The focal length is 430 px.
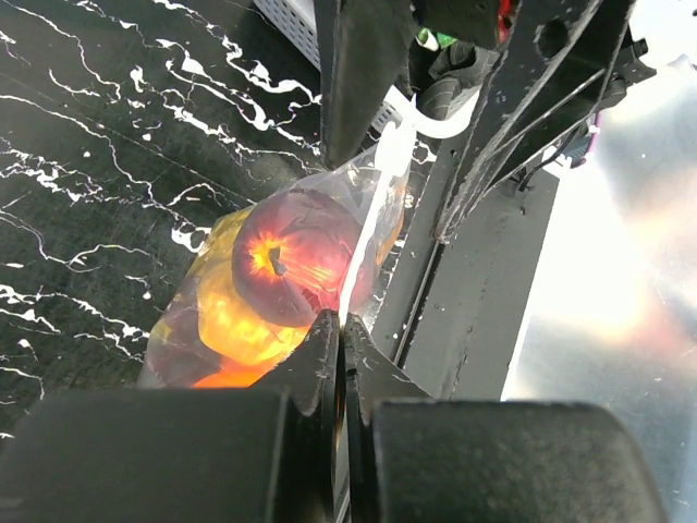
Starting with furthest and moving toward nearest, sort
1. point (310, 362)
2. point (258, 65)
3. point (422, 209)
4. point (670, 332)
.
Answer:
point (670, 332) → point (422, 209) → point (258, 65) → point (310, 362)

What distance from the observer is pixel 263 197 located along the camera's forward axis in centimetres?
39.3

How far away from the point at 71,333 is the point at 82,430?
0.357 meters

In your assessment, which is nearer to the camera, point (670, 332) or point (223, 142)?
point (223, 142)

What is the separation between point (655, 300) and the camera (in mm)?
554

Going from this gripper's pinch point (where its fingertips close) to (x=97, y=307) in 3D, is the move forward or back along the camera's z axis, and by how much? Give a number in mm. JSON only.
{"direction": "forward", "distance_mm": 186}

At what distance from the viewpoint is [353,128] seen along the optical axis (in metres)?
0.178

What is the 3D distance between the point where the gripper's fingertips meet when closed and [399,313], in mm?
287

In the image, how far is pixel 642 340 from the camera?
53.6cm

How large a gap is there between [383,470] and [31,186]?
399 mm

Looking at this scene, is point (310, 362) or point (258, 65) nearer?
point (310, 362)

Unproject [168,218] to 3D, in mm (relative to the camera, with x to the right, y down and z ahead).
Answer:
(-156, -40, 362)

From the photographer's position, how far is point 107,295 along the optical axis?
33.9 centimetres

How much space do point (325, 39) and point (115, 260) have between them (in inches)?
10.72

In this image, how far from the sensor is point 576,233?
52.0cm

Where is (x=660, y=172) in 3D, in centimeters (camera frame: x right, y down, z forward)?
(43.7, -13.1, 59.1)

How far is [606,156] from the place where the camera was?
55.6 cm

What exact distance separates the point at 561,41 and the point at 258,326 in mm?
154

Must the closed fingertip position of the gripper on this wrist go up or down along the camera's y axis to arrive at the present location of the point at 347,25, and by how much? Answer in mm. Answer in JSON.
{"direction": "up", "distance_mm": 104}

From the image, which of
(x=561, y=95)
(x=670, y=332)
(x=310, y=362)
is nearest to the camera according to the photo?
(x=310, y=362)

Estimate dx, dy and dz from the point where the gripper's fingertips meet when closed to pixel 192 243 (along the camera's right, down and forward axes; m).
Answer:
(-0.135, -0.038, 0.217)

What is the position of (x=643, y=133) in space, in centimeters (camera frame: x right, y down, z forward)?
(41.0, -18.5, 58.8)

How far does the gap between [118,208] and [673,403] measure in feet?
2.225

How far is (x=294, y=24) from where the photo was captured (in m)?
0.372

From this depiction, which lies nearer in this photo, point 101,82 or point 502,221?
point 101,82

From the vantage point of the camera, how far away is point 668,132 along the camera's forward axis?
1.993 feet

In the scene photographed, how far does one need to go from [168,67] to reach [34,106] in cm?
11.1
